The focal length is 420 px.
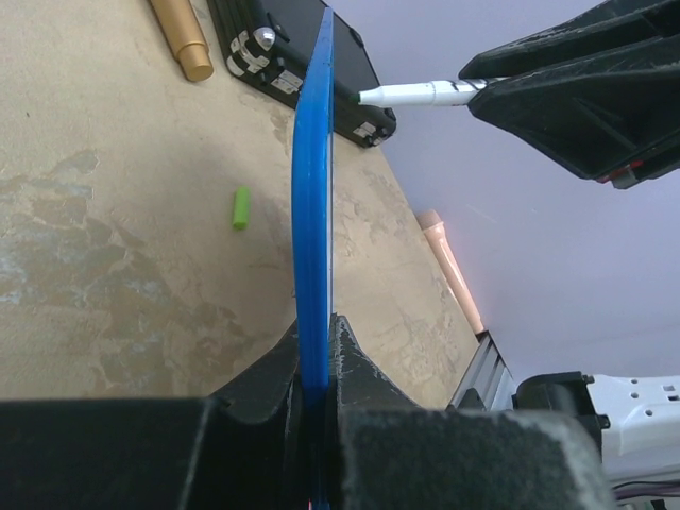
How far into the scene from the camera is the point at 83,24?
0.305 meters

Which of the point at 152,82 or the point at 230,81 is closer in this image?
the point at 152,82

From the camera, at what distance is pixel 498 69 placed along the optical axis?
0.166 m

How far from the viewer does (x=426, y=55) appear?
703mm

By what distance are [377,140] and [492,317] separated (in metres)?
0.368

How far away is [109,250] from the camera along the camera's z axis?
0.247 meters

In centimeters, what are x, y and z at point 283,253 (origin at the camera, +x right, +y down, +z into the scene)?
(-5.8, -0.5, 38.1)

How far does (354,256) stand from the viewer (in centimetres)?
48.6

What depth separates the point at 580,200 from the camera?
0.637 meters

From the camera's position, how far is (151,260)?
267mm

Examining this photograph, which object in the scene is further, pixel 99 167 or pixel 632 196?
pixel 632 196

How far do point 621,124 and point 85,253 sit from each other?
0.280 m

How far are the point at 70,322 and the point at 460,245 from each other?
0.632 meters

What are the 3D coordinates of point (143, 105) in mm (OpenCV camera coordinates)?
(-158, -119, 320)

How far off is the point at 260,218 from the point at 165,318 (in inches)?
5.71

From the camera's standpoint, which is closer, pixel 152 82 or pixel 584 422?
pixel 152 82

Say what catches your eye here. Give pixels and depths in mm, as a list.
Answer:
- green marker cap (242,207): 349 mm

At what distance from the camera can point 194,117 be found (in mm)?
364
